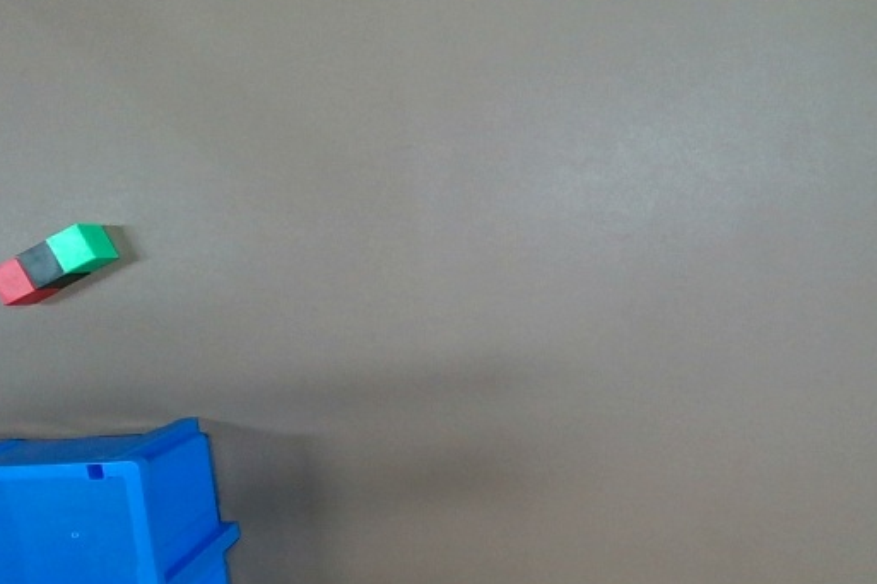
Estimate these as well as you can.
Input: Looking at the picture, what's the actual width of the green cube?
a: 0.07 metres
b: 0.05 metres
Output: b
